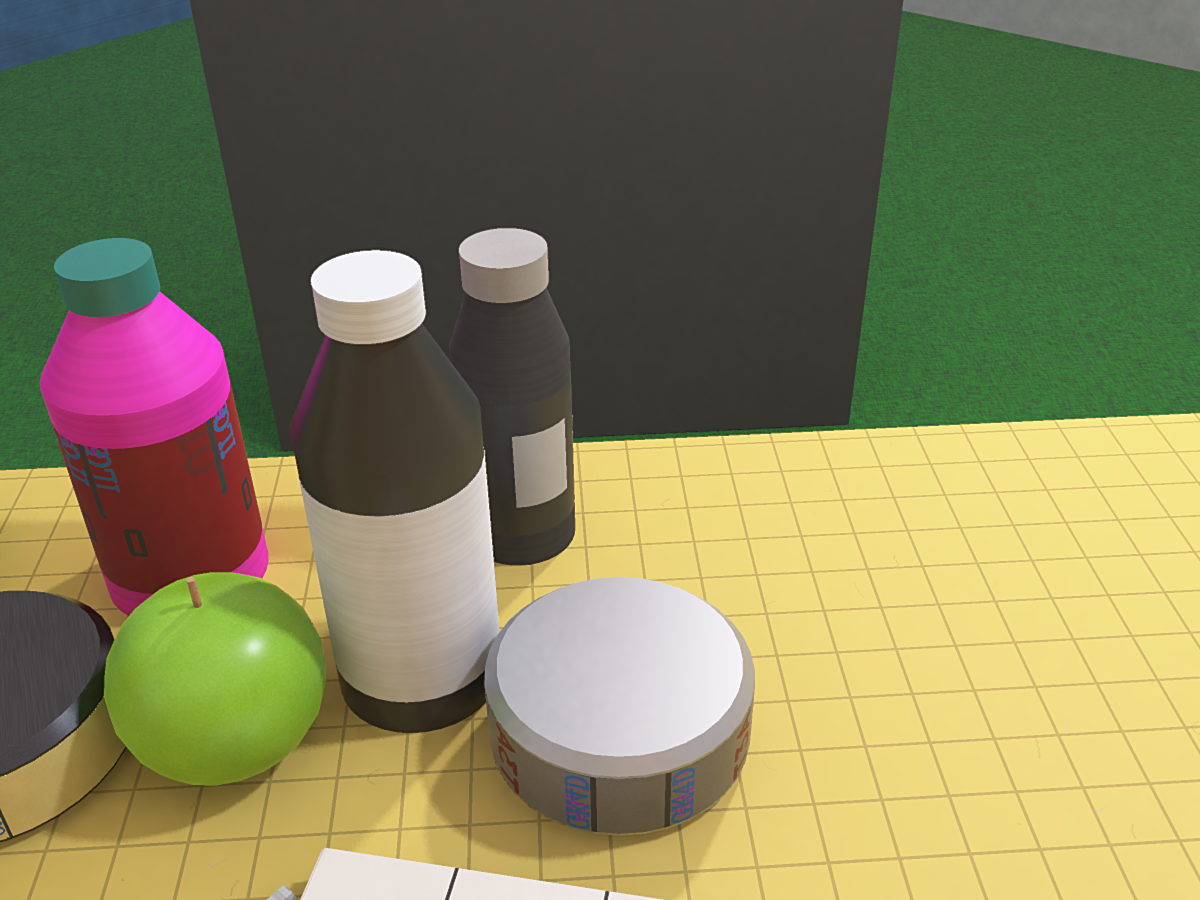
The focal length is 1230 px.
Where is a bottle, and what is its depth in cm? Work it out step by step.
Location: (395, 500)
Edges: (305, 508), (485, 474)
Apparent size = √((485 - 305)² + (508 - 474)²) = 183 px
Actual size ≈ 5.4 cm
Depth = focal length · actual size / apparent size = 1230 · 5.4 / 183 = 36.3 cm
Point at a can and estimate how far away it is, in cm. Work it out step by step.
Location: (619, 705)
Edges: (486, 706), (752, 706)
Apparent size = 752 - 486 = 266 px
Actual size ≈ 8.1 cm
Depth = focal length · actual size / apparent size = 1230 · 8.1 / 266 = 37.5 cm
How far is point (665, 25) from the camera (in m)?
1.53
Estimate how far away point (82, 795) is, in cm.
38.2
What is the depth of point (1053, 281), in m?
2.27
